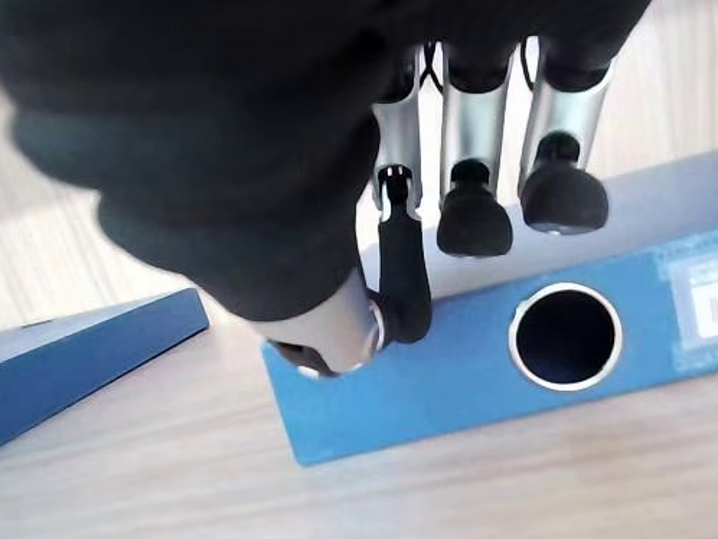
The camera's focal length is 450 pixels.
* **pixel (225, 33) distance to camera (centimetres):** 4.6
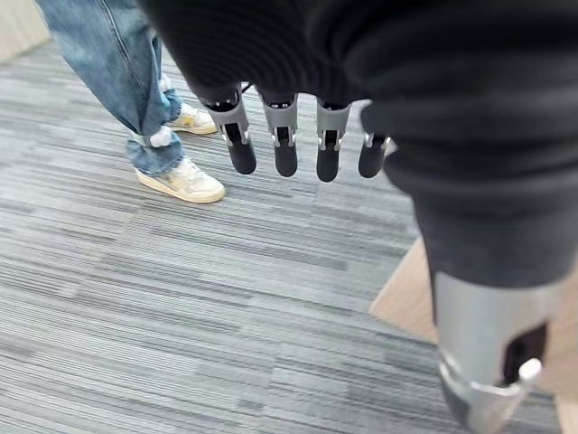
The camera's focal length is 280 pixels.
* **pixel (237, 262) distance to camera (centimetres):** 62.6
